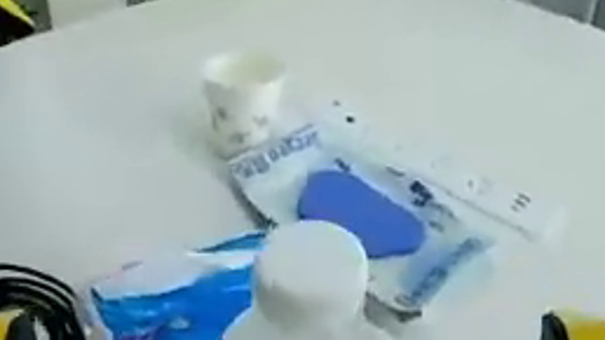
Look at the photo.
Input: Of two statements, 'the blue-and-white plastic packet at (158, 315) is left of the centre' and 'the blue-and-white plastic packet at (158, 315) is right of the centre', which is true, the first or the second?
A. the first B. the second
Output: A
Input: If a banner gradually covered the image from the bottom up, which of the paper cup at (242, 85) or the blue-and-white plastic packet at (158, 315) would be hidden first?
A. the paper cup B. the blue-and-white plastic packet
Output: B
